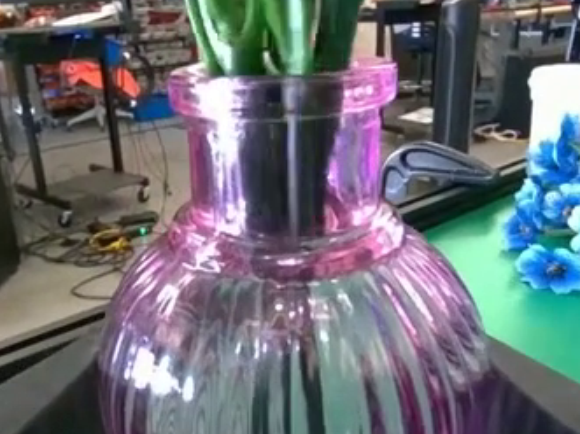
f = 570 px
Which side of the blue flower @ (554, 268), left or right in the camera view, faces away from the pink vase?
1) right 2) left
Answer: 1
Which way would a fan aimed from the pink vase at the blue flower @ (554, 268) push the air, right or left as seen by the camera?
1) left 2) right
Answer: 2
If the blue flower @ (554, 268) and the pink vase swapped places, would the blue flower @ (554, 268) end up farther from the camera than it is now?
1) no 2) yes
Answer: 1
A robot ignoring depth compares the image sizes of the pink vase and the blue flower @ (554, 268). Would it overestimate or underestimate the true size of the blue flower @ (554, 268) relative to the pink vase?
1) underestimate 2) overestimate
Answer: 1
